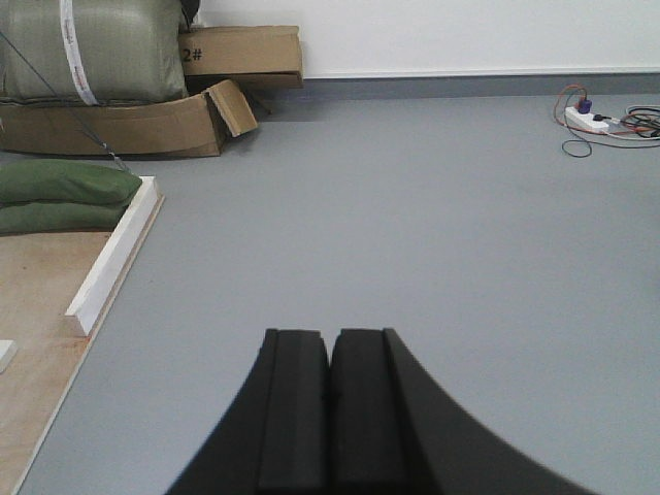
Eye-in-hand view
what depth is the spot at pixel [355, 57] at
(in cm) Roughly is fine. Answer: Approx. 243 centimetres.
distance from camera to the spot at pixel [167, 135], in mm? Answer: Approx. 2000 millimetres.
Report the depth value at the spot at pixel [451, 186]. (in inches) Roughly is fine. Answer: Approx. 74 inches.
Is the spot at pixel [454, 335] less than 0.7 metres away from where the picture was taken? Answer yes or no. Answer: No.
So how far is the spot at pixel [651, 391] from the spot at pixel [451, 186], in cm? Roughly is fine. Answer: Approx. 93 centimetres.
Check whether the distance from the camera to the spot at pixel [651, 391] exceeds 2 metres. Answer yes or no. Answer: No.
